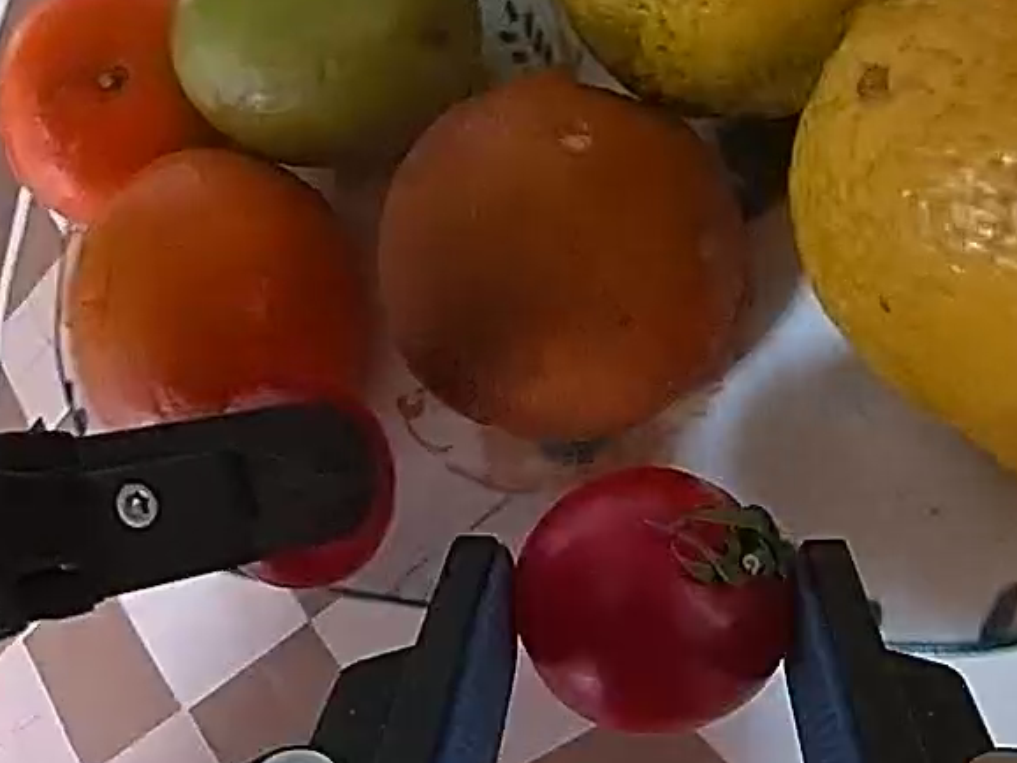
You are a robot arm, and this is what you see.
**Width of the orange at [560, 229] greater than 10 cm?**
no

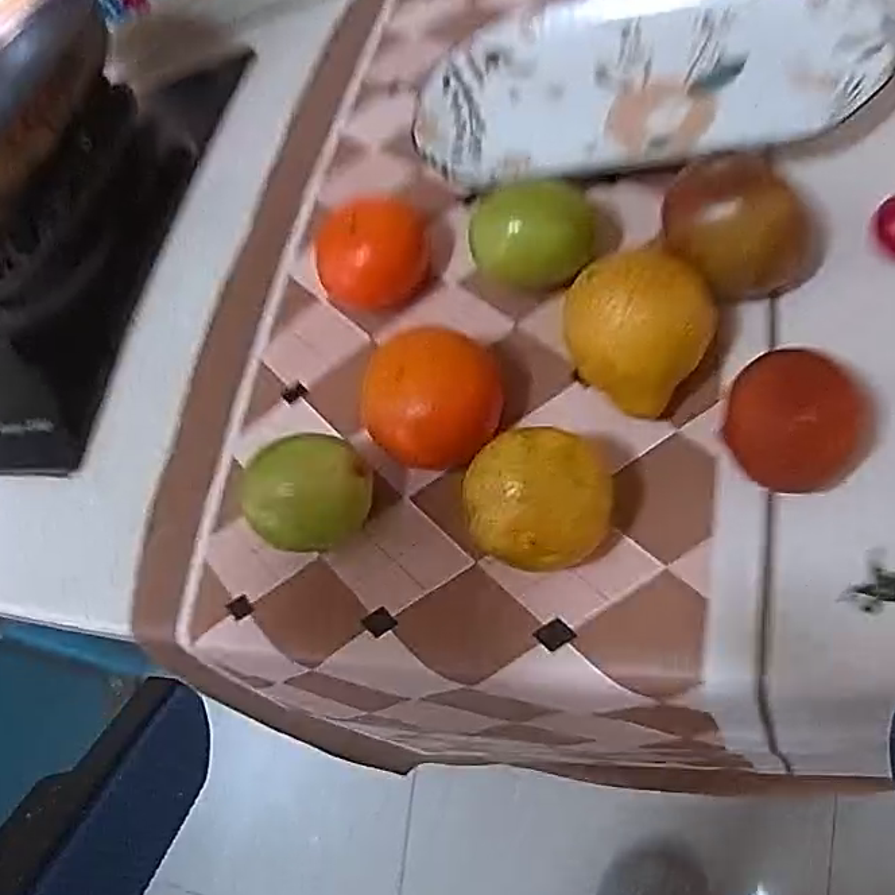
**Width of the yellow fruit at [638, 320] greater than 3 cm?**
yes

